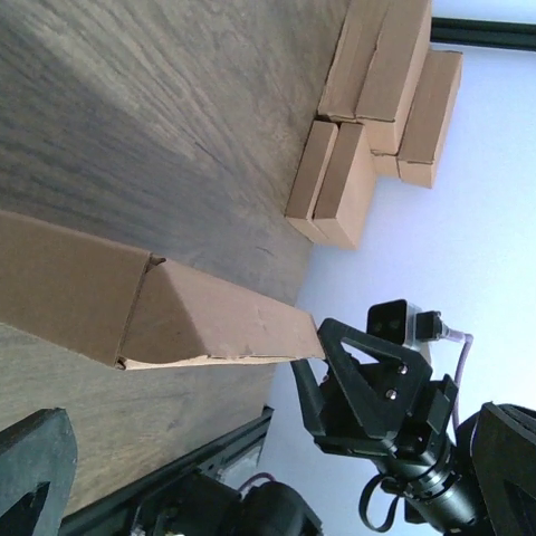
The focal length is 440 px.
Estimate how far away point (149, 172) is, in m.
0.306
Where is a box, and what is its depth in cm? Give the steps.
Position in the image: (106, 300)
Endpoints: (91, 358), (123, 246)
Span in the image = √((123 − 91)² + (358 − 246)²) = 116 px
Real span ≈ 3.0 cm
Depth = focal length × real span / span in the image = 440 × 3.0 / 116 = 11.4 cm
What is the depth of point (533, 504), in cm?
8.0
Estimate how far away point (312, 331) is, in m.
0.271
